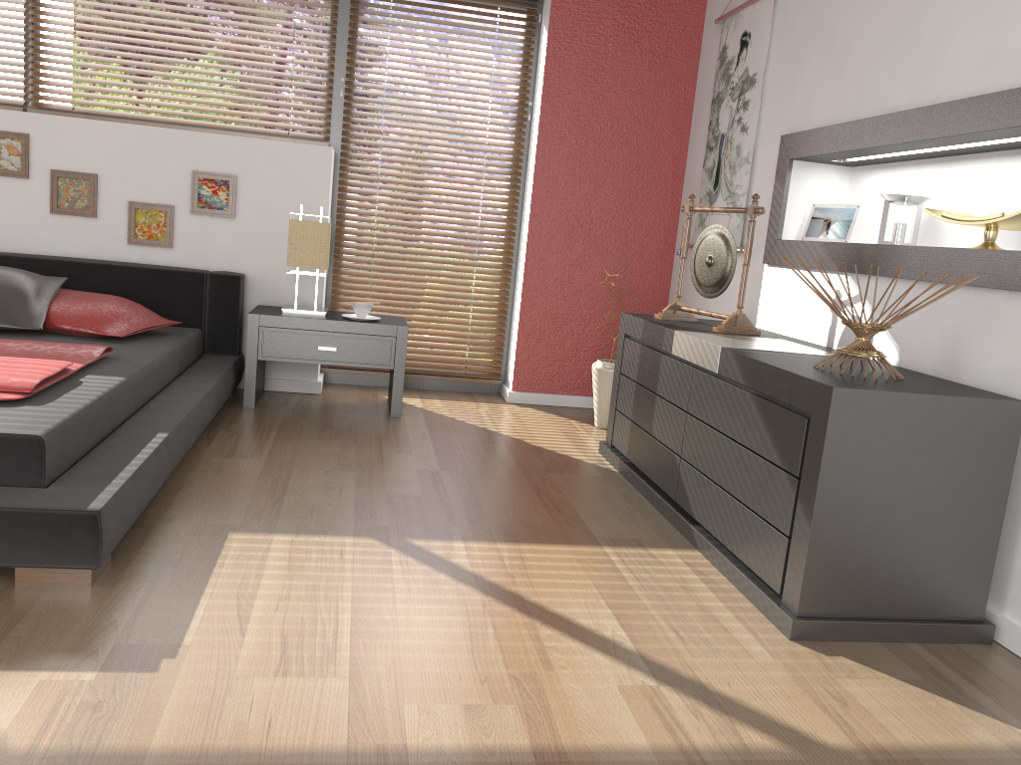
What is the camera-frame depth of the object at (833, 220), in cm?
336.0
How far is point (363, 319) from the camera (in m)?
4.07
